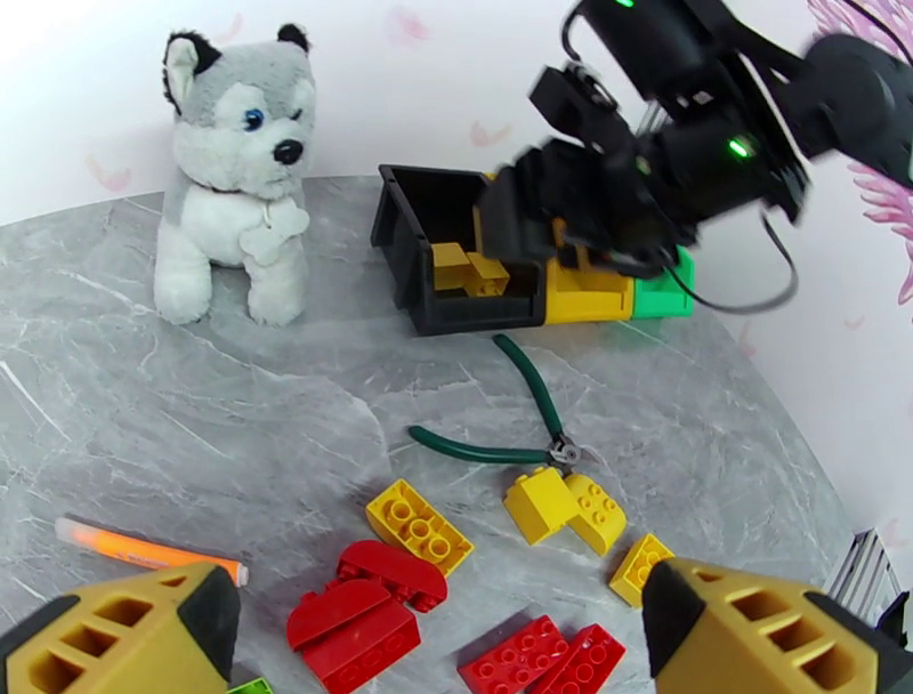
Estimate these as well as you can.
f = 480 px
fingertips → the yellow lego at (404, 518): 8 inches
fingertips → the yellow brick at (600, 522): 10 inches
fingertips → the green-handled pliers: 11 inches
fingertips → the red lego at (524, 656): 8 inches
